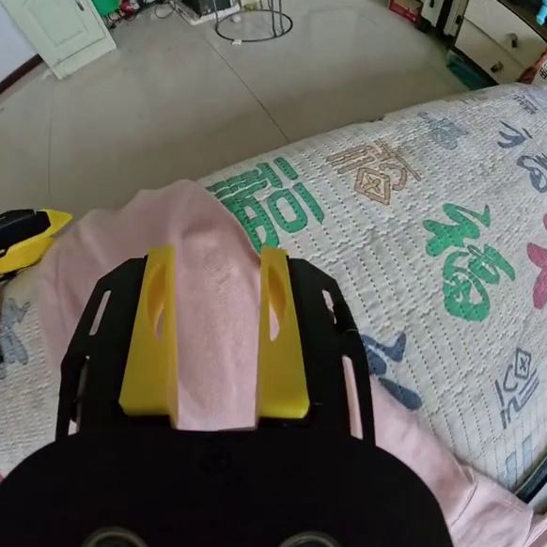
> Along the optical axis, what's the offset from the surface at <142, 392> to the surface at <93, 28>, in mm?
The surface at <93, 28> is 855 millimetres farther back.
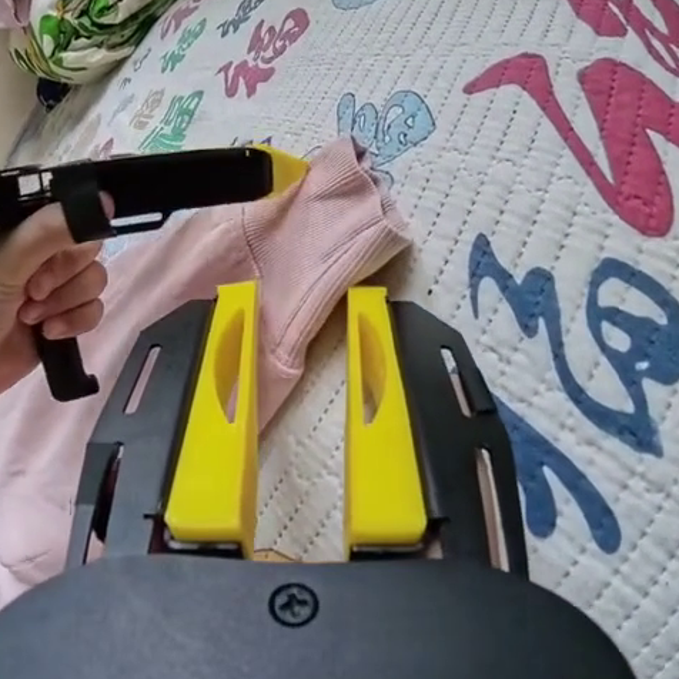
> Along the optical axis, what's the offset from the surface at <387, 129> to the surface at <82, 54>, in mm?
The surface at <82, 54> is 476 millimetres farther back.
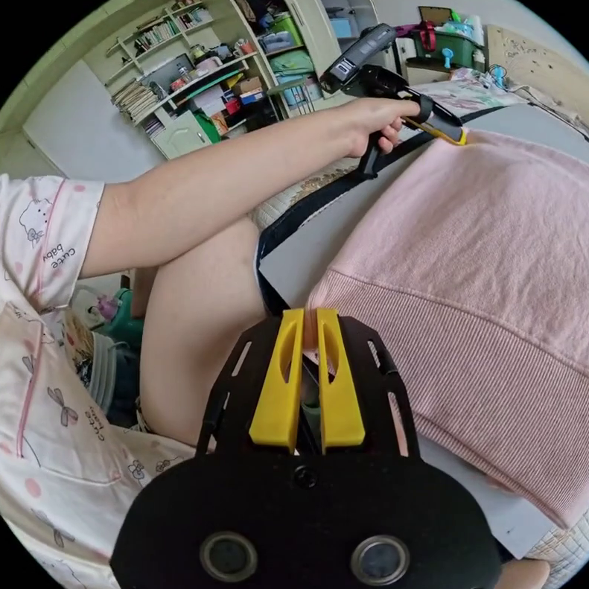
> Along the optical axis, what's the offset from the surface at <196, 480> to the surface at <357, 393>, in mm?
The surface at <357, 393> is 30 millimetres farther back.
